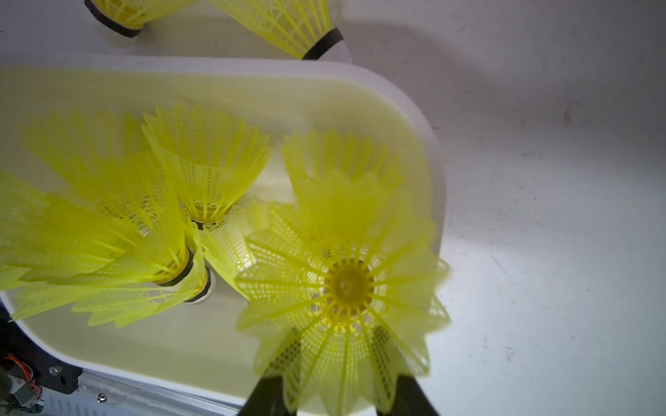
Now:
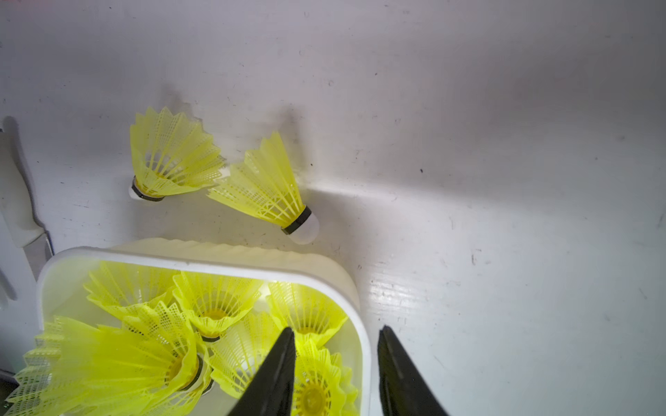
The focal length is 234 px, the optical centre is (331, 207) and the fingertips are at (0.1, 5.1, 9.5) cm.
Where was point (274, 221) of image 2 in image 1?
[285, 46]
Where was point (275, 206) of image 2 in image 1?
[284, 14]
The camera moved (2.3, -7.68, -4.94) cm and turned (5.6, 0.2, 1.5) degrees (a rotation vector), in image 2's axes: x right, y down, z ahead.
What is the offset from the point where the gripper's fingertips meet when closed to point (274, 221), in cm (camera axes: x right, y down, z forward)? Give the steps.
Match in image 1: (285, 46)
Lens distortion: small
Without the rotation = (285, 46) rotated by (-5.6, -0.2, -1.5) degrees = (283, 79)
Shift in y = 79 - 221 = -142 px
Pixels from centre = 79 - 207 = -128 px
Depth = (focal length * move down - pixels from centre * move ahead) / shift = (234 * (-7.68) - (-128) * (-4.94)) / (-142) = (-1797.12 - 632.32) / (-142) = -2429.44 / (-142) = 17.1 cm
Right of the camera = (x - centre x) * depth / focal length = (274 - 331) * 17.1 / 234 = -4.2 cm
Down from the camera = (y - centre y) * depth / focal length = (221 - 207) * 17.1 / 234 = 1.0 cm
From the fingertips = (right, down, depth) - fingertips = (-4.2, 1.0, 17.1) - (0.1, 5.1, 9.5) = (-4.3, -4.1, 7.6) cm
Between the fingers? no
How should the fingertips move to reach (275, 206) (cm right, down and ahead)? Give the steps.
Match in image 1: (284, 14)
Lens distortion: small
Without the rotation = (284, 14) rotated by (-5.6, -0.2, -1.5) degrees = (282, 51)
Shift in y = 51 - 206 = -155 px
Pixels from centre = 51 - 207 = -156 px
Depth = (focal length * move down - pixels from centre * move ahead) / shift = (234 * (-7.68) - (-156) * (-4.94)) / (-155) = (-1797.12 - 770.64) / (-155) = -2567.76 / (-155) = 16.6 cm
Right of the camera = (x - centre x) * depth / focal length = (275 - 331) * 16.6 / 234 = -4.0 cm
Down from the camera = (y - centre y) * depth / focal length = (206 - 207) * 16.6 / 234 = -0.1 cm
From the fingertips = (right, down, depth) - fingertips = (-4.0, -0.1, 16.6) - (0.1, 5.1, 9.5) = (-4.1, -5.2, 7.1) cm
Between the fingers? no
